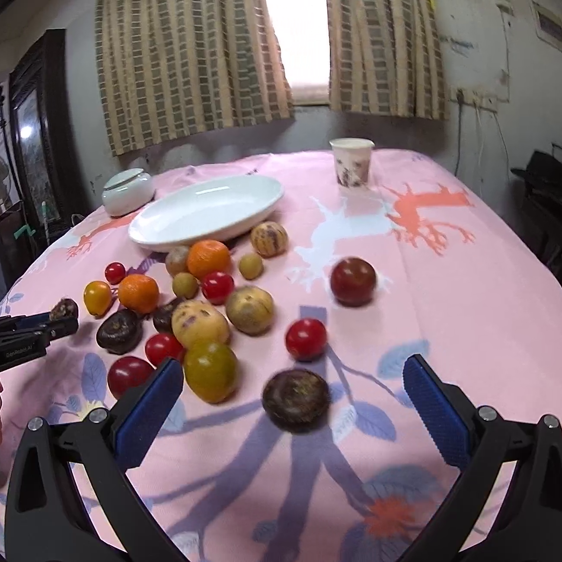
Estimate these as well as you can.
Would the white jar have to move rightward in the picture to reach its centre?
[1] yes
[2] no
[1]
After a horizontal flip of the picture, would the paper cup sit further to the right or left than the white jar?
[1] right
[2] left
[2]
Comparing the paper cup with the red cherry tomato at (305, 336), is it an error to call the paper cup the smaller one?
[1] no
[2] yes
[2]
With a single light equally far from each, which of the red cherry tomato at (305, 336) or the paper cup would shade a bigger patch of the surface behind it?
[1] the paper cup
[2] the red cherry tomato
[1]
